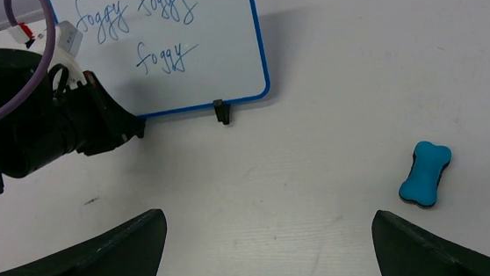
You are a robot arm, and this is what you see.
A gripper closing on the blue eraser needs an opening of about 1.2 inches.
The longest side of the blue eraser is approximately 2.8 inches.
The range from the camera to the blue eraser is 14.7 inches.
